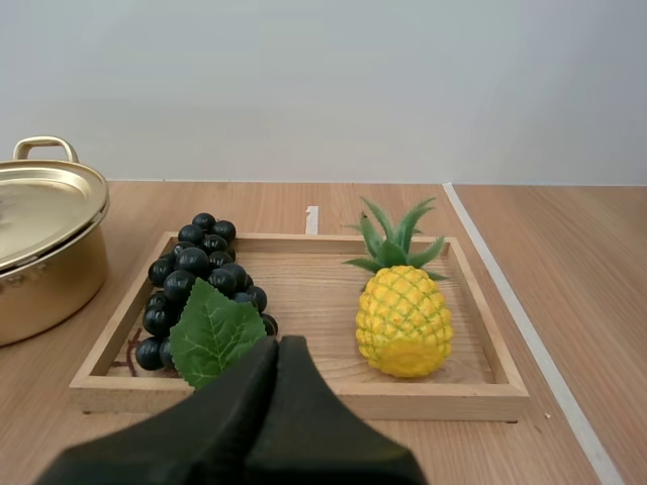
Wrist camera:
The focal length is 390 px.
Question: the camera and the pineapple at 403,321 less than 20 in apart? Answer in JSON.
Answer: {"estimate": true}

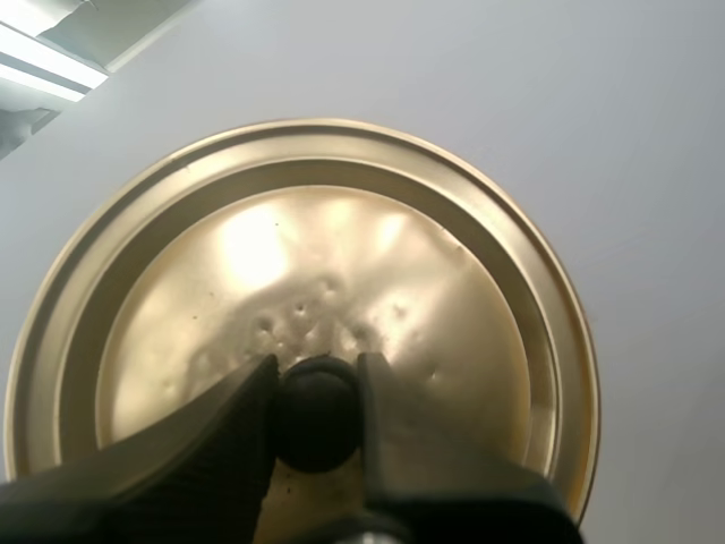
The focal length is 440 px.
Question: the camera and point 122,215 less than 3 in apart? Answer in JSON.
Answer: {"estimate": false}

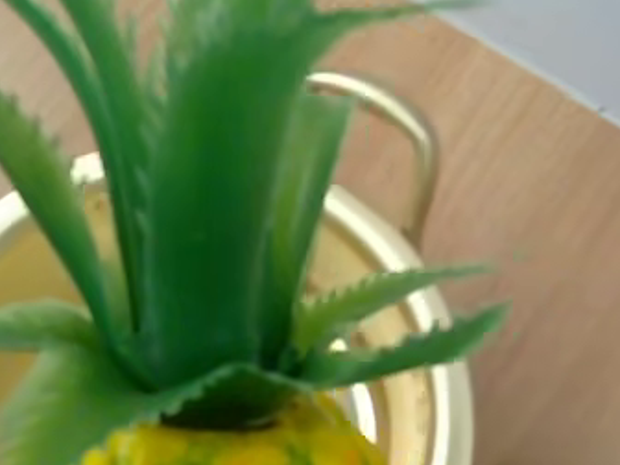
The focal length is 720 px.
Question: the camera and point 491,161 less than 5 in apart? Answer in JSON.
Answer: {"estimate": false}

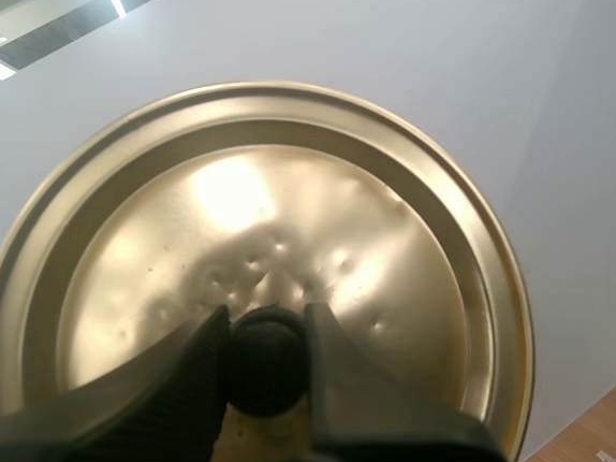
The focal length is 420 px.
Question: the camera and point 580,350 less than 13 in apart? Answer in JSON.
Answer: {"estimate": false}

